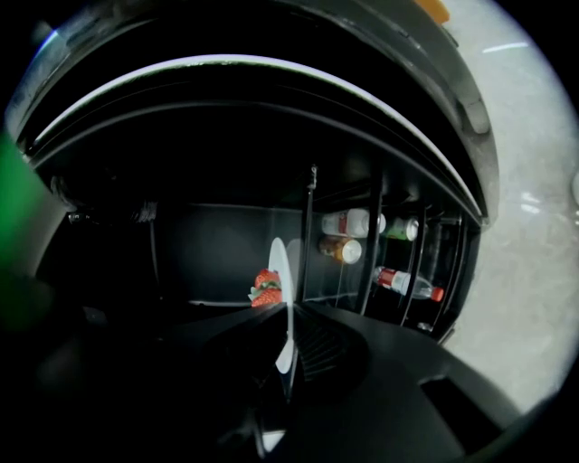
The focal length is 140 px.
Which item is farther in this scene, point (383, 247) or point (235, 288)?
point (383, 247)

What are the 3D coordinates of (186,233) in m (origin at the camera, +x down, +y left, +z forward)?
(0.001, 0.256, 0.290)

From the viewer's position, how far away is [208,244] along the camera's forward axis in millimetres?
304

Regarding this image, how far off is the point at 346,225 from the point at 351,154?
20.1 centimetres

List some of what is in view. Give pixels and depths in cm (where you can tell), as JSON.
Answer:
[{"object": "strawberries", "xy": [266, 288]}, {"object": "dark fridge shelves", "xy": [207, 302], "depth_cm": 31.6}, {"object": "plate", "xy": [281, 272]}]

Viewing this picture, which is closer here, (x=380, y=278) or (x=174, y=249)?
(x=174, y=249)

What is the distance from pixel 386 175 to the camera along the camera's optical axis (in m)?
0.097

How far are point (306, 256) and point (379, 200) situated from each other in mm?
77

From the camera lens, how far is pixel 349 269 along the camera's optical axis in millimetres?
392

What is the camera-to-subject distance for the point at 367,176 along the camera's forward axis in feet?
0.348

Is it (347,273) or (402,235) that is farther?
(347,273)

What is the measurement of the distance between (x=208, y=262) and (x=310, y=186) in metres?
0.330

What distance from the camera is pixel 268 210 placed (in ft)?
1.071

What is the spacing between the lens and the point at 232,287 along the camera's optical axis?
1.076 ft

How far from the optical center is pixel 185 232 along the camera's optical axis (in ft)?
0.950

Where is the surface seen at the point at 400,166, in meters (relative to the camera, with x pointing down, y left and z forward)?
(-0.048, -0.079, 0.077)

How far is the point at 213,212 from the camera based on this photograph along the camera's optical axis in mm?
300

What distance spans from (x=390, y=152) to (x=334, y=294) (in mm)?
420
